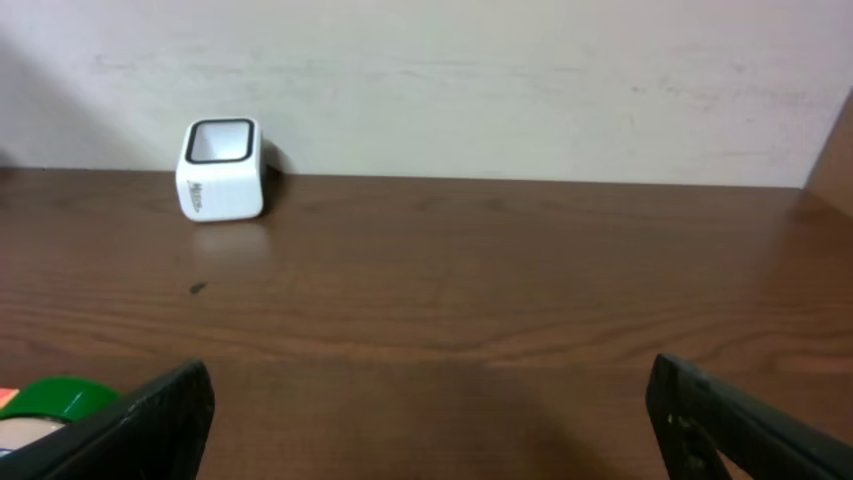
Is the gripper more to the left than the green lid is? (yes/no)
Answer: No
Which way in the onboard image, up or down, gets the tool pointing at the green lid?
Answer: Down
Along the tool's pointing axis, how far past the tip is the green lid?
Answer: Approx. 0.084 m
